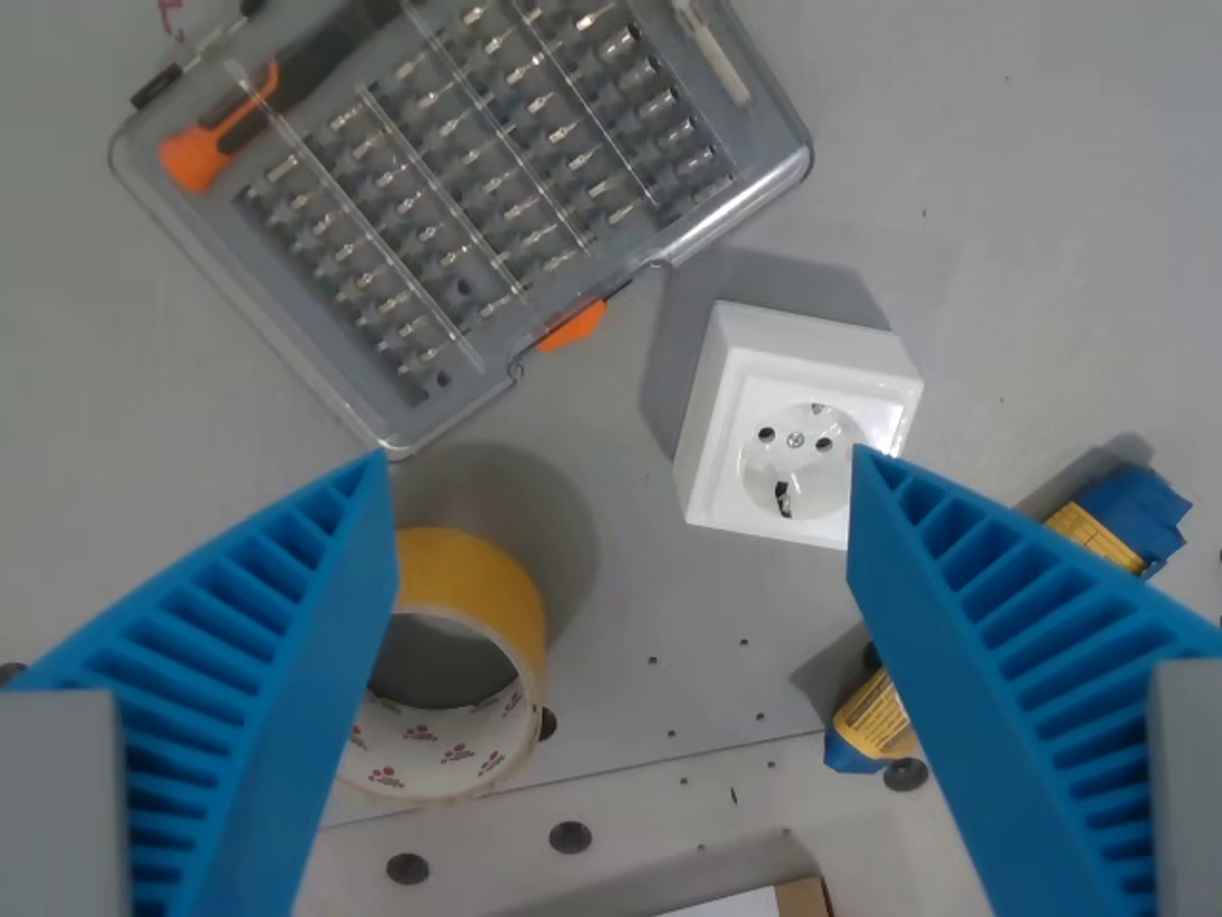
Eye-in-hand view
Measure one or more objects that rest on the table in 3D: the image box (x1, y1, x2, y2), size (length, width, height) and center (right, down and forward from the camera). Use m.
white power socket: [674, 302, 924, 550], [0.063, 0.061, 0.050], [0.057, -0.013, 0.375] m
yellow tape roll: [340, 527, 546, 804], [0.089, 0.061, 0.051], [-0.056, 0.076, 0.414] m

